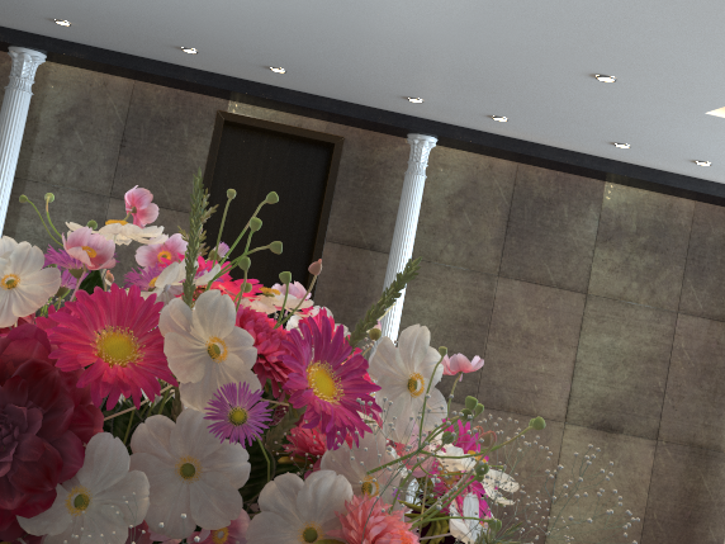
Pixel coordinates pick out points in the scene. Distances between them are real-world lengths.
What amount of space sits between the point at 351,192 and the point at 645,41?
3.52 meters

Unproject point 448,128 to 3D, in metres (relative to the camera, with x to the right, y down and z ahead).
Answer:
(0.62, -1.05, 8.22)

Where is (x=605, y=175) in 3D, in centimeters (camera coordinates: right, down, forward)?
(184, -73, 859)

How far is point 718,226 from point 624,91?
10.00ft

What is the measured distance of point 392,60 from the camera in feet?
21.7

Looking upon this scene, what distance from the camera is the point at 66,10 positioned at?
6.86m

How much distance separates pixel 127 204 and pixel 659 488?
8608 mm

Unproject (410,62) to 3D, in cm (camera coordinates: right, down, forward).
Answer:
(28, -123, 659)

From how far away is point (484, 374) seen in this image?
8682 millimetres

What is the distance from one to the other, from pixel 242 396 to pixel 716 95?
595 cm

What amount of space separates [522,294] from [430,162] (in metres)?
1.24

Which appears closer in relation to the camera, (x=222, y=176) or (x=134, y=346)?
(x=134, y=346)

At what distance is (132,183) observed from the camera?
8238 millimetres

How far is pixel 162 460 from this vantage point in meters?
0.59

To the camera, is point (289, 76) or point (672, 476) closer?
point (289, 76)

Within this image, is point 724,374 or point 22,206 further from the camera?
point 724,374

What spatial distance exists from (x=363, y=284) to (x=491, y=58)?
109 inches

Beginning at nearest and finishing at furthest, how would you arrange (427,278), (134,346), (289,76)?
(134,346) < (289,76) < (427,278)

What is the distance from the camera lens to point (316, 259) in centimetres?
847

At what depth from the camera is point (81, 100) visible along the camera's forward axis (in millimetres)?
8185

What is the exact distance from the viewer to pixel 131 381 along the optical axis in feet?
1.88

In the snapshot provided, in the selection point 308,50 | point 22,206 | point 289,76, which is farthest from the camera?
point 22,206

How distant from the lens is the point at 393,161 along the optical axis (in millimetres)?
8588
